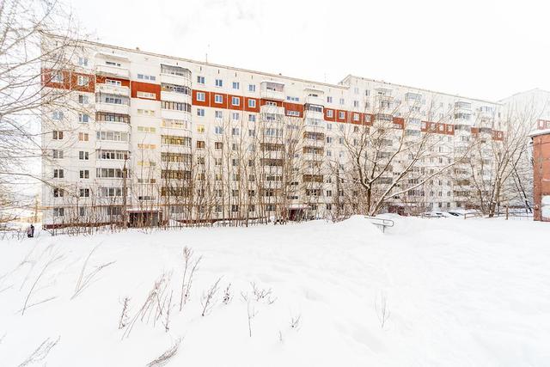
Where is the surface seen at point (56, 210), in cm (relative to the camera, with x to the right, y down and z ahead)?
(-2331, 284, 2320)

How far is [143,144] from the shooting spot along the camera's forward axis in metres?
26.1

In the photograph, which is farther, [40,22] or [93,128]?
[93,128]

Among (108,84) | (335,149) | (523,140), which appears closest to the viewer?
(523,140)

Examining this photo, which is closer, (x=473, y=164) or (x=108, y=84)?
(x=473, y=164)

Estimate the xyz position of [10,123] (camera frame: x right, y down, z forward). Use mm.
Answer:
(-5557, -1265, 4578)

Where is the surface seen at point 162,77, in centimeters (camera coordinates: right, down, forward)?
(-1417, -1336, 2752)

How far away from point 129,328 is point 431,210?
45862 mm

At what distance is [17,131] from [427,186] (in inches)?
1727

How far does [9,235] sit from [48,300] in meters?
13.5

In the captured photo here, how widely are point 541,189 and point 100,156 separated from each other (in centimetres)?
4308

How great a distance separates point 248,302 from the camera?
326cm

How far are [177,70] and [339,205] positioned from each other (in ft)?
88.0

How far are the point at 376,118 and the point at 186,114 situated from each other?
79.7 feet

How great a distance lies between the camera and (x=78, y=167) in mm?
25469

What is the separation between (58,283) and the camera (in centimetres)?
384

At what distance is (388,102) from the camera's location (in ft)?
43.8

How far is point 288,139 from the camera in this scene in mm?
15156

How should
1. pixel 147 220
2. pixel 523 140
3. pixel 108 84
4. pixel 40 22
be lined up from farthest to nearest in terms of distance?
1. pixel 108 84
2. pixel 523 140
3. pixel 147 220
4. pixel 40 22

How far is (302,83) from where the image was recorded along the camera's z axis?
34.8m

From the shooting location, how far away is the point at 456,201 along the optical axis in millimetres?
38781

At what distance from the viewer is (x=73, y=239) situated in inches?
326

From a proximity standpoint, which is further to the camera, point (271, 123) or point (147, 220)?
point (271, 123)
